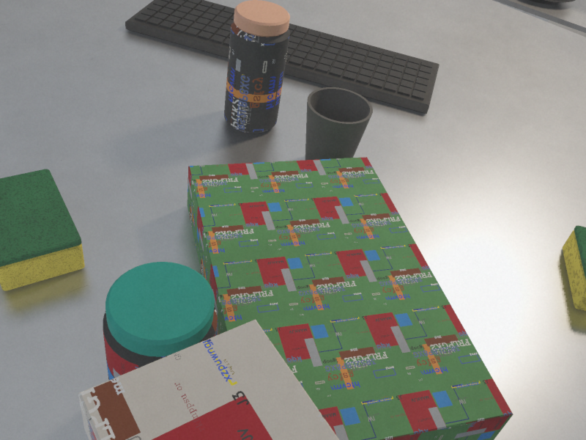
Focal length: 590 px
[request] How far apart are the cup at (332, 132) and the keyboard at (303, 53) in real space, point to point in inches? Number only.
[reply] 10.5
[request] what depth is the cup at (332, 132) at
Use inches. Number only.
[reply] 23.7
[request] For this image, determine the depth of the surface at (99, 15). Use inches. Number only.
[reply] 33.7
[request] How much is the distance from the jar at (256, 65) to the surface at (332, 4) in inches? Number only.
[reply] 17.4
